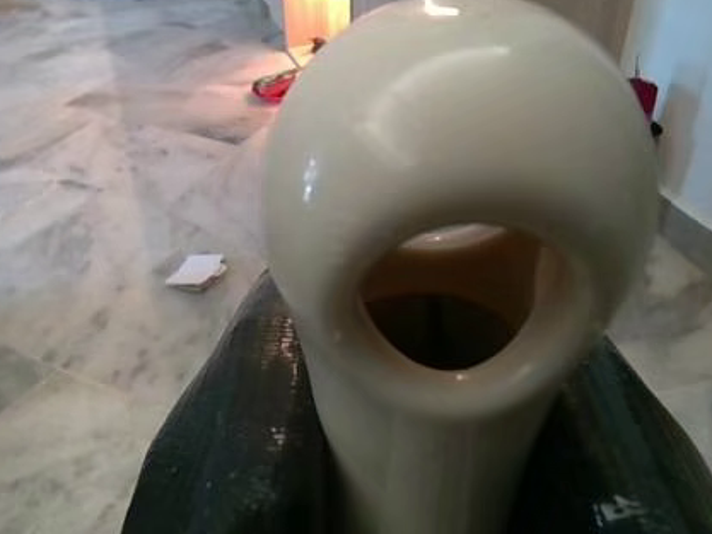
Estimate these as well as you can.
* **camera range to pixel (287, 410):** 0.066 m.
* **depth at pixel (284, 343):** 0.071 m.
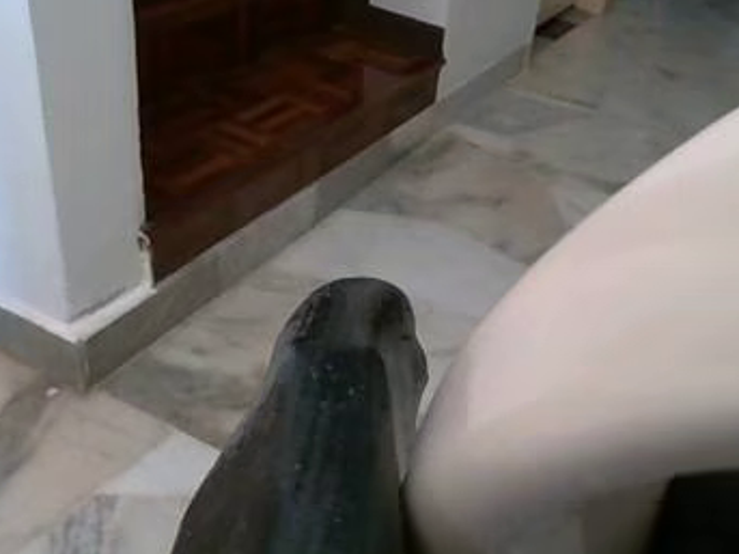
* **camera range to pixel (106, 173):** 1.090 m.
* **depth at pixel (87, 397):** 1.158 m.
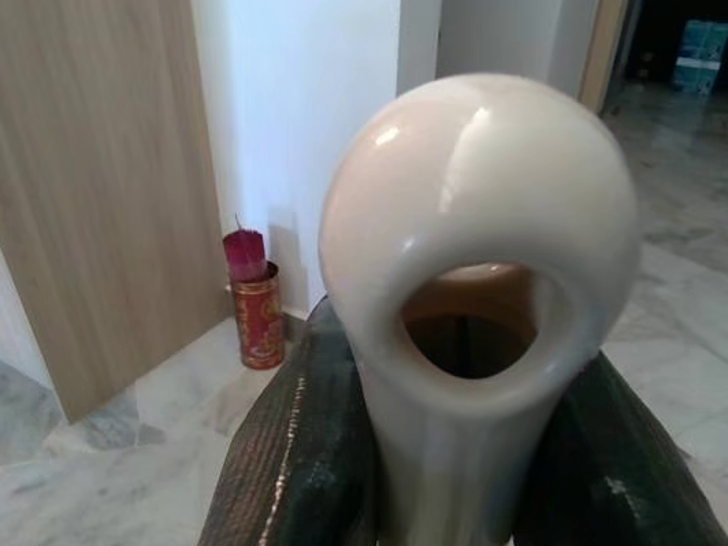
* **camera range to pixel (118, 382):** 1.160 m.
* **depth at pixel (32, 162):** 0.908 m.
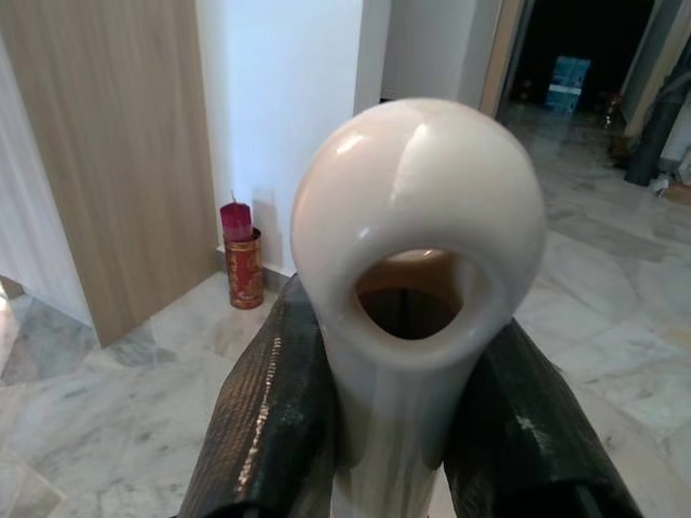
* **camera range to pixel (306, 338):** 0.068 m.
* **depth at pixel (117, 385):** 1.008 m.
